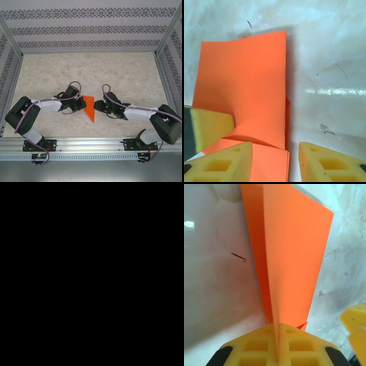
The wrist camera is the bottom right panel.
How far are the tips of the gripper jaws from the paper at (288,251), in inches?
Distance is 2.2 in.
